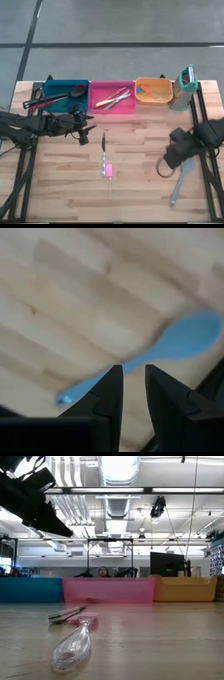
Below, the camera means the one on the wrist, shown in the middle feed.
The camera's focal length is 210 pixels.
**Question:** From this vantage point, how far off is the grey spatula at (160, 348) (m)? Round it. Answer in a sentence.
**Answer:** The grey spatula at (160, 348) is at a depth of 0.28 metres.

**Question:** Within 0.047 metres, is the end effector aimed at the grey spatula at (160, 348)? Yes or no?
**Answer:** no

